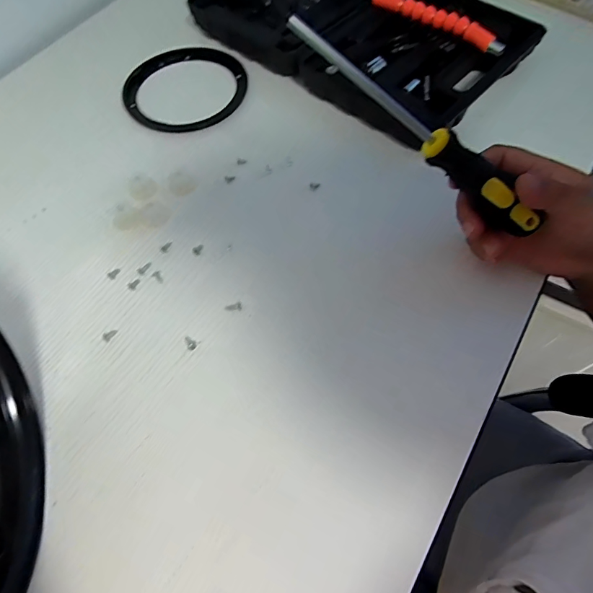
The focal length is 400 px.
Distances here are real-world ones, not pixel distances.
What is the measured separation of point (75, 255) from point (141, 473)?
7.57 inches

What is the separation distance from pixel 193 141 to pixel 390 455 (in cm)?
33.8

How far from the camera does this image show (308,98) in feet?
1.391

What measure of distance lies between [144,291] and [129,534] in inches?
6.73

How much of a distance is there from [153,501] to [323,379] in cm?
14.5

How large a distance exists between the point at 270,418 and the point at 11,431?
0.170m

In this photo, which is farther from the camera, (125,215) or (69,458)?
(125,215)

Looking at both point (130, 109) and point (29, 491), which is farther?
point (130, 109)

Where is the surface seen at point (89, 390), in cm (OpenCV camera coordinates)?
(-14.8, 6.7, 28.2)

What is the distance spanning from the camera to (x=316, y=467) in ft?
0.943

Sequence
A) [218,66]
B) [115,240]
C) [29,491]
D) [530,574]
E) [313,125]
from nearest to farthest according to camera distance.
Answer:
1. [530,574]
2. [29,491]
3. [115,240]
4. [313,125]
5. [218,66]

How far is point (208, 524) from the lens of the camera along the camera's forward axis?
262 millimetres

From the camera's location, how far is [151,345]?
296 mm

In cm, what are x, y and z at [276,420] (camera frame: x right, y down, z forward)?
(-1.5, 9.2, 29.4)

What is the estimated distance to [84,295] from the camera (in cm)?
32.0

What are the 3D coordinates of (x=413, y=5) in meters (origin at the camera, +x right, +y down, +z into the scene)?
(0.123, -0.306, 0.432)

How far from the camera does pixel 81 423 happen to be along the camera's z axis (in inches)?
10.68

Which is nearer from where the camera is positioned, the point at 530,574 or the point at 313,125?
the point at 530,574

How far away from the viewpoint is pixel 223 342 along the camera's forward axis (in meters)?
0.301

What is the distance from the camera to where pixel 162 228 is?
1.137 feet

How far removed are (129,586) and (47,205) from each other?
315 mm

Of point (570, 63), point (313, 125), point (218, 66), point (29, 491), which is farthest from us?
point (570, 63)

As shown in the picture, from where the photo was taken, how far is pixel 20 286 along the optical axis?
12.85 inches
